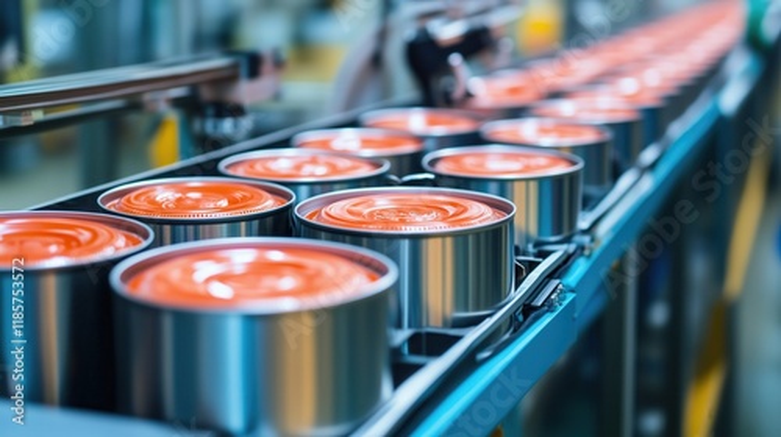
need distance the spot at (x=2, y=370) to the open metal can seen at (x=425, y=245)
Options: 236 millimeters | 150 millimeters
150 millimeters
depth from camera for the spot at (x=89, y=312)
Options: 303 millimeters | 178 millimeters | 515 millimeters
515 millimeters
depth from camera for the spot at (x=2, y=370)
Options: 1012 millimeters | 253 millimeters | 506 millimeters
506 millimeters
How far is the open metal can seen at (x=425, y=245) from where the picture was taken?
Options: 357 millimeters | 149 millimeters | 231 millimeters | 554 millimeters
554 millimeters
Tell me which of the spot at (x=22, y=328) and the spot at (x=44, y=222) is more distant from the lens.
Options: the spot at (x=44, y=222) | the spot at (x=22, y=328)
the spot at (x=44, y=222)
